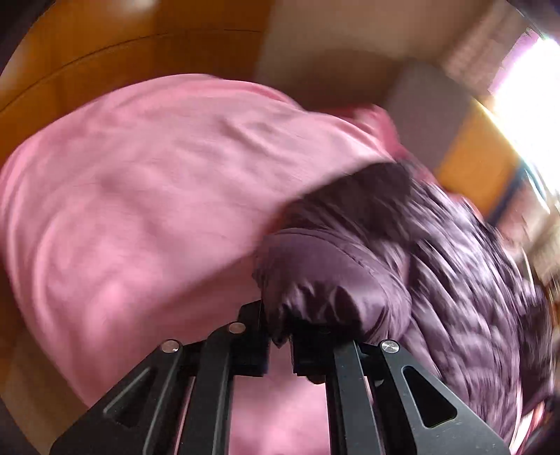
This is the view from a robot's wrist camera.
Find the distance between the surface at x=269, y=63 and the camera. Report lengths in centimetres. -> 107.3
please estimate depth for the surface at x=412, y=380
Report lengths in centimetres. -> 4.9
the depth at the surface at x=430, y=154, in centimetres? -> 77.8
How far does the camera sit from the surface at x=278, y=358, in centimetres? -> 14.8
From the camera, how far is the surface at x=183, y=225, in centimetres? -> 19.5
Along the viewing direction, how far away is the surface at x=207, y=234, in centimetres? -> 19.7
